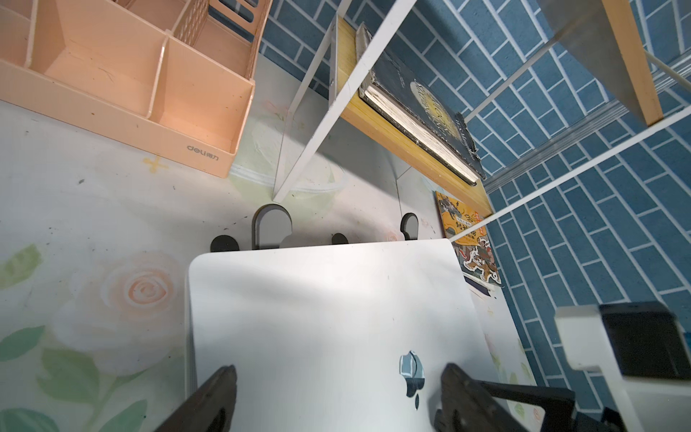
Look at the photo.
Prompt: From the gripper's perspective, how far above or below its aim is the black book in cm?
Response: up by 9.6 cm

Prompt: Quick check: fingertips to the organizer at x=140, y=71, along the approach axis, how far in cm?
Response: 22.5 cm

Prompt: Tell me how the hand must move, in its own frame, to be at the logo at x=411, y=371. I need it in cm.
Response: right by 6.2 cm, then down by 10.3 cm, then forward by 6.9 cm

Prompt: The organizer at x=140, y=71 - right of the hand or not? True or false?
Response: false

